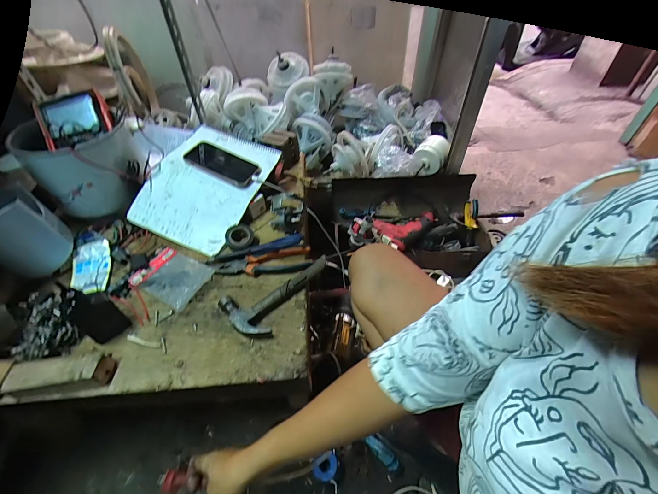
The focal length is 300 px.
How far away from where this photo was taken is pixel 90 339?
498 mm

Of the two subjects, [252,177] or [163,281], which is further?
[252,177]

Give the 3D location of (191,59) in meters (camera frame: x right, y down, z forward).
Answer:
(-0.583, -0.797, 1.295)

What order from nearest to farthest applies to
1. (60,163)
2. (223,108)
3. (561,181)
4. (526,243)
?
(526,243) → (60,163) → (223,108) → (561,181)

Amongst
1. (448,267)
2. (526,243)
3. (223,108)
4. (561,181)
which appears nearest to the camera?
(526,243)

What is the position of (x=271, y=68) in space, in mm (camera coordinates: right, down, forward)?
(-187, -584, 998)

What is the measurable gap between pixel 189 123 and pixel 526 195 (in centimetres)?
133.1

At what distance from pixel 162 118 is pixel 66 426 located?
33.27 inches

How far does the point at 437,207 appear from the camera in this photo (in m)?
1.054

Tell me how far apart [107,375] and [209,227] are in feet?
1.036

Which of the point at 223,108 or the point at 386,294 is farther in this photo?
the point at 223,108

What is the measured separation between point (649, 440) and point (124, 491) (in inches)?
33.70

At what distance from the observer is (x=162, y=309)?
540 mm

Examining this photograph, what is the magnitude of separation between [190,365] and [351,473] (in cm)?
40.3

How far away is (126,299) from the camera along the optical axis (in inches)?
21.93

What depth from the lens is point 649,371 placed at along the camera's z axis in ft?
0.494

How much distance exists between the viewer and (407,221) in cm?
96.8

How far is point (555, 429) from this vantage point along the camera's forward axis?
0.186m

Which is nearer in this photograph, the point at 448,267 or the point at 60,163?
the point at 60,163

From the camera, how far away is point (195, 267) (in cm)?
59.3

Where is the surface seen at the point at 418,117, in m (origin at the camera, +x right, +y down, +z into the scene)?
(0.328, -0.473, 1.113)

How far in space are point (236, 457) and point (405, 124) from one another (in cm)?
105.9

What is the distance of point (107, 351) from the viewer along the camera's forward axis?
1.621 feet
